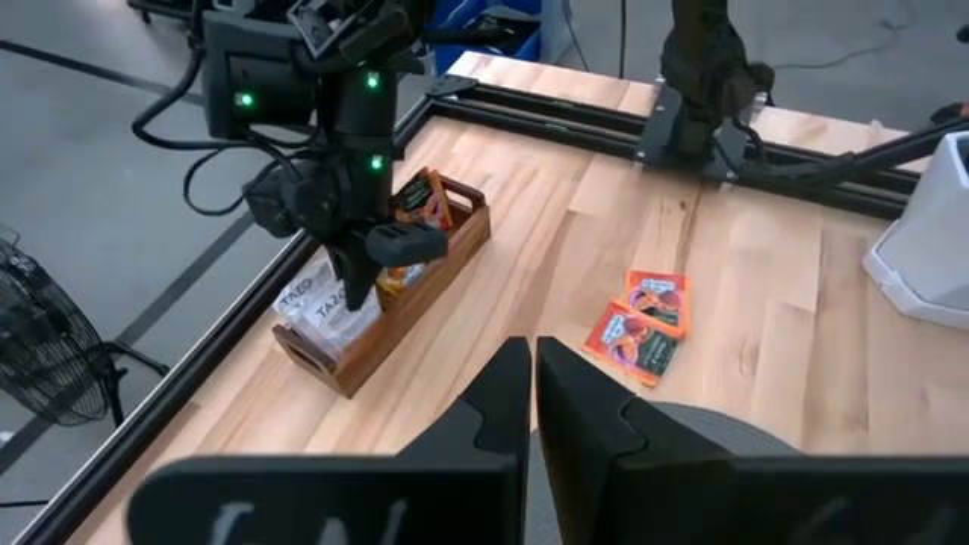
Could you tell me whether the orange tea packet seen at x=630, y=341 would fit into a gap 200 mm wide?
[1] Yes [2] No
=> 1
